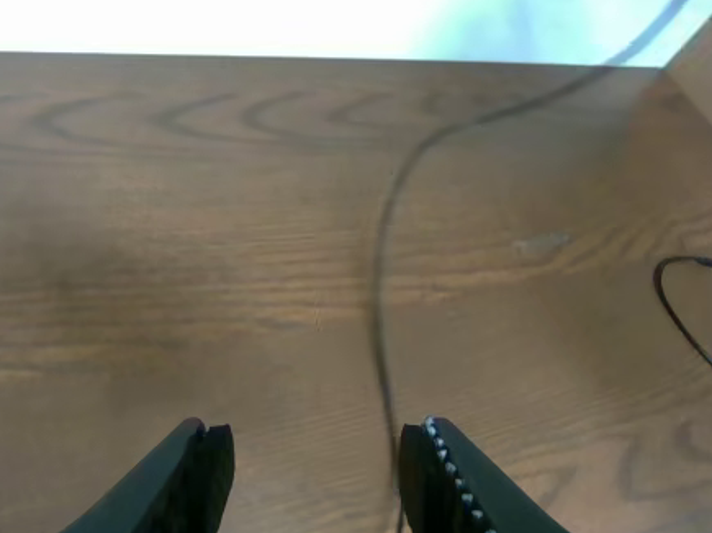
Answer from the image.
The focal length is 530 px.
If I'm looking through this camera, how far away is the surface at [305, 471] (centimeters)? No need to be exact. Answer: 40 centimeters
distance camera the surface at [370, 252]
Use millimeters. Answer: 530 millimeters
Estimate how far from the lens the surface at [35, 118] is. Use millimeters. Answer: 478 millimeters
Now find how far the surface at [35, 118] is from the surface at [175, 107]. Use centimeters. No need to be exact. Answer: 13 centimeters
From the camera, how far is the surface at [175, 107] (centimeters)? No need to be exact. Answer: 54 centimeters
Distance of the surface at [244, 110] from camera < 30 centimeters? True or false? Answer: false
